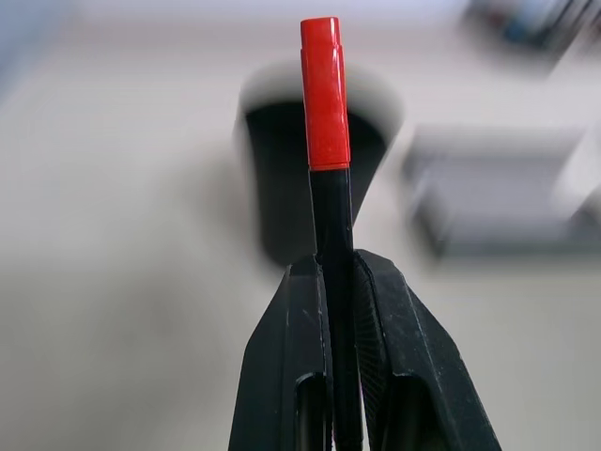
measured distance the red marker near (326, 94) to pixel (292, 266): 4 centimeters
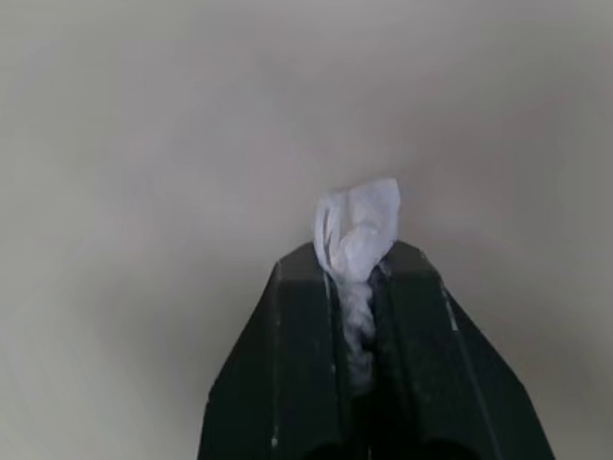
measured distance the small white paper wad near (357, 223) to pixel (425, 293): 2 centimeters
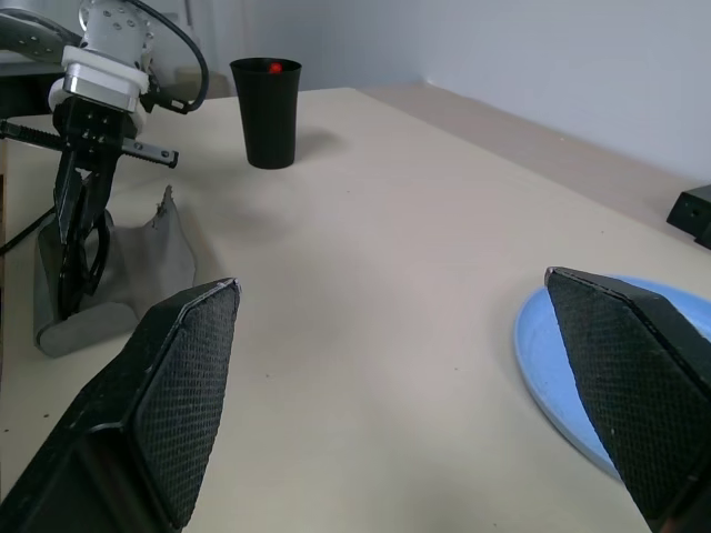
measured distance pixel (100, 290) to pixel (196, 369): 31 centimeters
